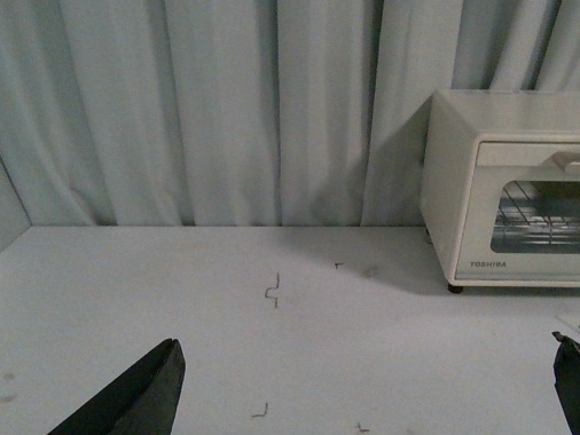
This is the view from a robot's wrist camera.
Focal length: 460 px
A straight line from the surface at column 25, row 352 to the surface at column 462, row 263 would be 46cm long.
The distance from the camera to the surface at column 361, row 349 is 45cm.
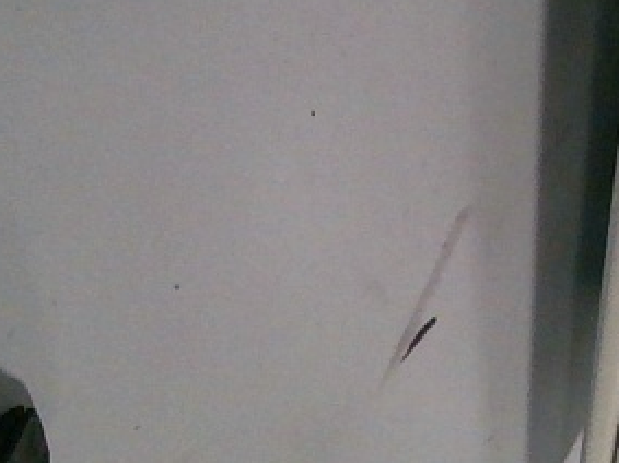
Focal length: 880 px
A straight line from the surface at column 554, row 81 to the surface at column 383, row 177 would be 8cm long.
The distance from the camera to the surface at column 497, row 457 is 27cm.
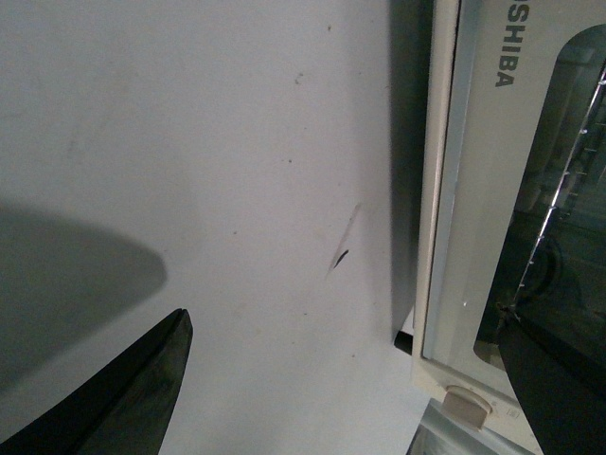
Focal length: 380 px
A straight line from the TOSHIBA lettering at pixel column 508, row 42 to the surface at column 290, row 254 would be 11cm long.
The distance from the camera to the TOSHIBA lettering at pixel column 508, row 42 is 13cm.
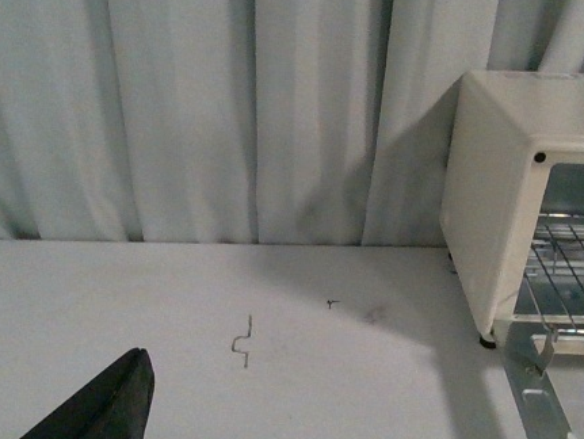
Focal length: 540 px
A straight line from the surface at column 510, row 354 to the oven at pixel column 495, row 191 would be 13cm long.
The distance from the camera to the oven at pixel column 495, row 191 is 42cm.
